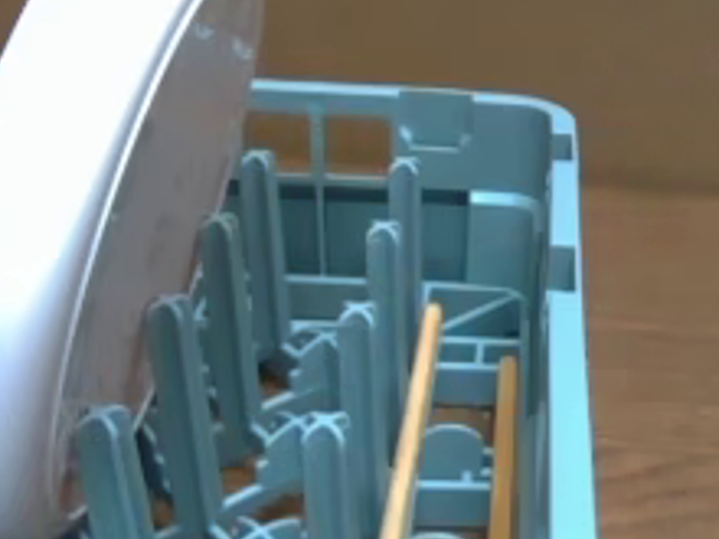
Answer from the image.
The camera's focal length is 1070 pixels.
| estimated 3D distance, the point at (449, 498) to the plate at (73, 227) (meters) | 0.17 |
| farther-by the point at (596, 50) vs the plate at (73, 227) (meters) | 0.36 |
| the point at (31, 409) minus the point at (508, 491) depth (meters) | -0.12 |
